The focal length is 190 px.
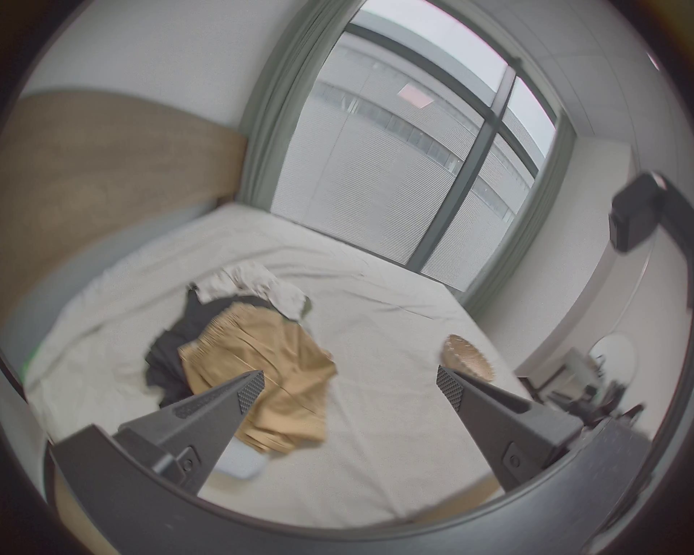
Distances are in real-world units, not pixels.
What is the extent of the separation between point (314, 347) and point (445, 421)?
0.459 meters

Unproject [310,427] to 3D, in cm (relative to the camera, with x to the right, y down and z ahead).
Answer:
(-6.7, 28.3, 29.1)

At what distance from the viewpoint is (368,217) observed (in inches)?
58.01

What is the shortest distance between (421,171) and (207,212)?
1.581 meters

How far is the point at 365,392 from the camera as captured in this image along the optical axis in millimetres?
441

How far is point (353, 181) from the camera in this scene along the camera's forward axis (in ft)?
4.335

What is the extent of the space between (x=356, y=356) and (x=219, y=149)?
113.5 centimetres

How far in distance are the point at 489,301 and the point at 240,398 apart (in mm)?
2387

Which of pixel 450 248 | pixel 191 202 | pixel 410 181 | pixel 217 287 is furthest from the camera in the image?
pixel 450 248

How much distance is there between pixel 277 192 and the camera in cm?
126.9

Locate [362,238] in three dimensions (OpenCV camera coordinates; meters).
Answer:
(0.138, -0.330, 1.546)

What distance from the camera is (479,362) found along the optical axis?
70.5 centimetres

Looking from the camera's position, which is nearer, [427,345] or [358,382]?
[358,382]

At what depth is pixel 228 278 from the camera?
479mm

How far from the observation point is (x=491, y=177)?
1.281 meters

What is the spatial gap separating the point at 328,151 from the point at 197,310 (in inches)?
51.55

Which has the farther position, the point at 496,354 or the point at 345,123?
the point at 345,123

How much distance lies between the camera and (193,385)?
23.4cm

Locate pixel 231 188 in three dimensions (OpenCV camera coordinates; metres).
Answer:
(-0.742, -0.581, 1.031)

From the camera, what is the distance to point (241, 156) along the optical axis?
98.5 centimetres

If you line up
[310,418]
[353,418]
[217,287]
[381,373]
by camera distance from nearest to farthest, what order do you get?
[310,418] → [353,418] → [217,287] → [381,373]

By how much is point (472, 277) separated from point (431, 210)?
2.897 ft

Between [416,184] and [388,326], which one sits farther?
[416,184]
